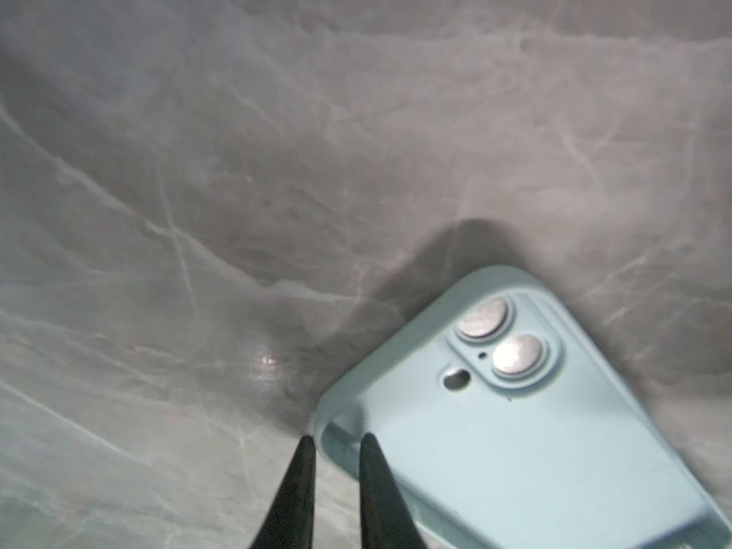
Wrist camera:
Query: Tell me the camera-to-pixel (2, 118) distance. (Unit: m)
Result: 0.058m.
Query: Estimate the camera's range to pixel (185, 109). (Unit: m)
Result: 0.061m.
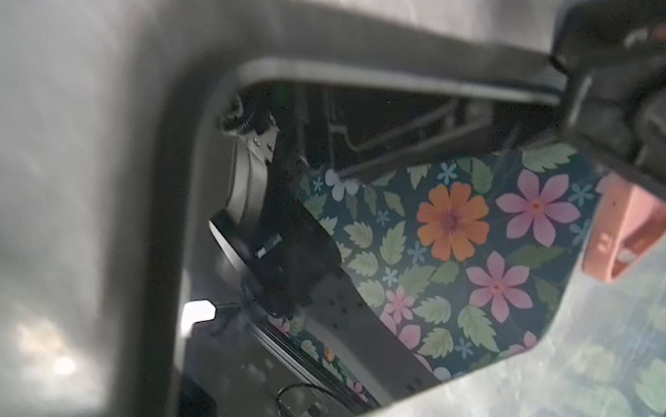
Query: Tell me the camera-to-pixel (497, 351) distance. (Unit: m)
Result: 0.159m.
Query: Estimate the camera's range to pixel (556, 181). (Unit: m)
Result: 0.149m.
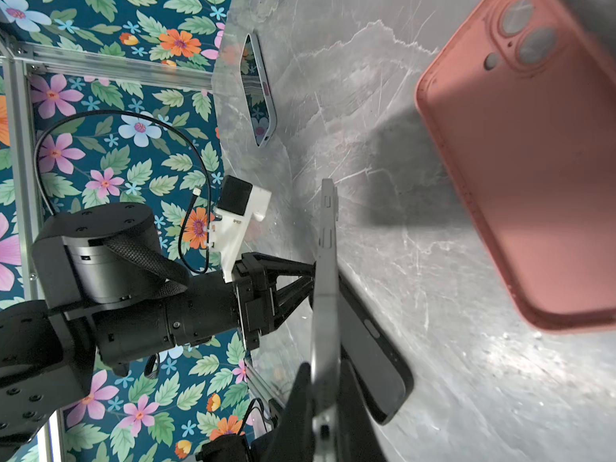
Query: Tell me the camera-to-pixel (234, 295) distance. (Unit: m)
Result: 0.258m.
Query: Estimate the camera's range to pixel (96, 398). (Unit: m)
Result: 0.621m.
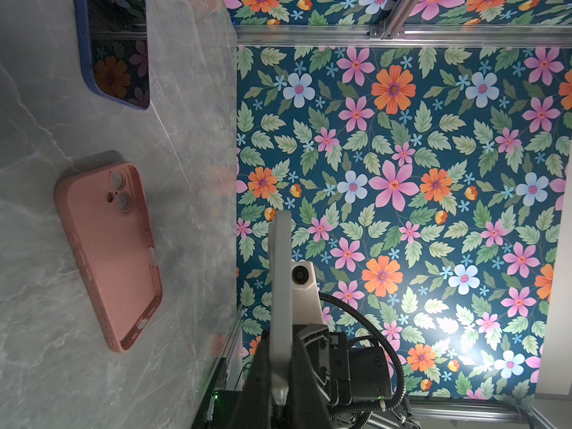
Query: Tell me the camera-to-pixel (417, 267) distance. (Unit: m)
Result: 0.717m.
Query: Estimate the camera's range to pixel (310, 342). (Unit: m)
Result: 0.254m.
